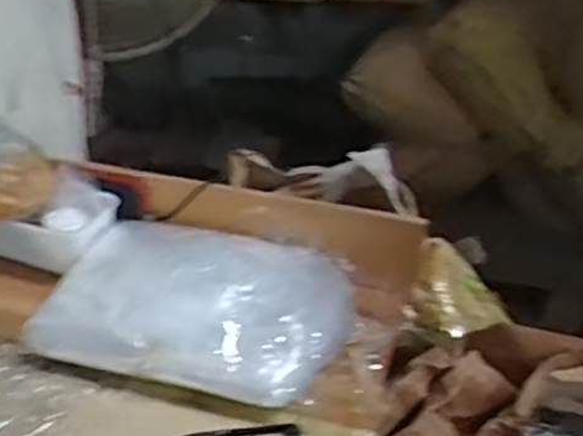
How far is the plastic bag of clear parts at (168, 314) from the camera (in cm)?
69.6
